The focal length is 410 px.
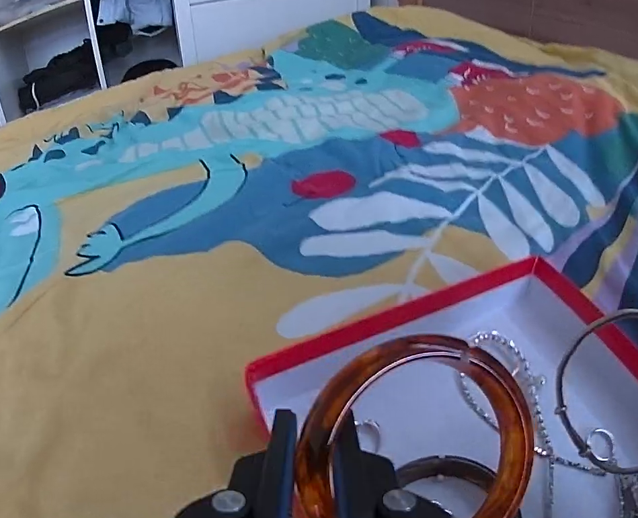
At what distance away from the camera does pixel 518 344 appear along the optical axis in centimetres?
23.9

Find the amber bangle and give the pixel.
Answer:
(512, 419)

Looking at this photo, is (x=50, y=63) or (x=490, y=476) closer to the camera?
(x=490, y=476)

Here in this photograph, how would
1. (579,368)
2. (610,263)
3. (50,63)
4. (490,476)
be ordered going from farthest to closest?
(50,63) → (610,263) → (579,368) → (490,476)

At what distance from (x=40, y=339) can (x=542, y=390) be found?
1.164 ft

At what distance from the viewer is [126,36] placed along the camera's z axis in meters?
1.206

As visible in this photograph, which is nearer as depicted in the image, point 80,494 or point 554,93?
point 80,494

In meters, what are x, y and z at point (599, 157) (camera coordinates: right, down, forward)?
(0.322, -0.129, 0.390)

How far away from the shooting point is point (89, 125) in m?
0.674

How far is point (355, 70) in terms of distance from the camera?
780 millimetres

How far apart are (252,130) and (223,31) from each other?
98.7 cm

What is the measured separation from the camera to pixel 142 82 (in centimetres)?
92.3

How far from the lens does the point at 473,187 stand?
38.4 cm

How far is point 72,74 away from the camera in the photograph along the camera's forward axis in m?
1.195

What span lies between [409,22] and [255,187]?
0.669 metres

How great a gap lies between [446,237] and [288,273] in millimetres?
129

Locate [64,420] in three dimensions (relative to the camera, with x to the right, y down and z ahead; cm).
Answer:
(-16.1, 9.6, 21.0)

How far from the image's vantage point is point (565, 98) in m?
0.455
